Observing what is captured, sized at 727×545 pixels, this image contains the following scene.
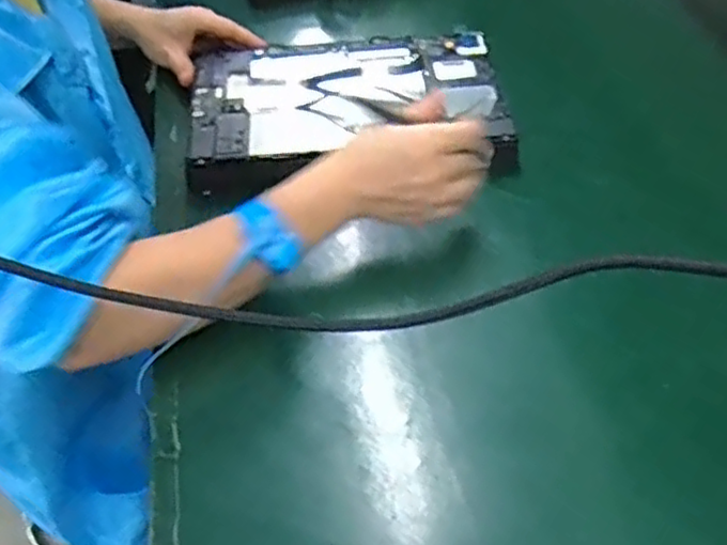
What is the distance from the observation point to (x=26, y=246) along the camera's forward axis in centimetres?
37.3

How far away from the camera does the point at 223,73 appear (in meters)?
0.598

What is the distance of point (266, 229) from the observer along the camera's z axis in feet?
1.348

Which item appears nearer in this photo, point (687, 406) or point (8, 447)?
point (687, 406)

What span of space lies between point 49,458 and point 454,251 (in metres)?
0.371

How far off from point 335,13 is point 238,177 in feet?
0.918

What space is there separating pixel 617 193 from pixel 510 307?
139 millimetres

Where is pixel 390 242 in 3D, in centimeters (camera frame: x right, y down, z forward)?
(1.9, -2.1, 50.4)

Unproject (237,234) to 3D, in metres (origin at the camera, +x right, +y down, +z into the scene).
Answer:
(-0.071, -0.022, 0.416)

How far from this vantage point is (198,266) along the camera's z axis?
409 mm

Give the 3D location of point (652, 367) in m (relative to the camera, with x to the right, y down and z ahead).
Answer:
(0.192, 0.063, 0.477)

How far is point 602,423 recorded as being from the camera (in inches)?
19.22

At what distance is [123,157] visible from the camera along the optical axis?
0.590 meters

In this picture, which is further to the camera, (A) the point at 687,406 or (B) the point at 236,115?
(B) the point at 236,115

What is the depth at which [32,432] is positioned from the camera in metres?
0.567

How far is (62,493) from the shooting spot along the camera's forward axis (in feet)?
2.073

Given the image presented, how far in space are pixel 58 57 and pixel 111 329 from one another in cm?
20.2

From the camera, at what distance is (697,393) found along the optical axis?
0.465m

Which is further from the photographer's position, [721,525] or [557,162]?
[557,162]

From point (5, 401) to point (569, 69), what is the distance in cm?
54.0

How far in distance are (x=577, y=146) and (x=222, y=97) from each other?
28.6cm
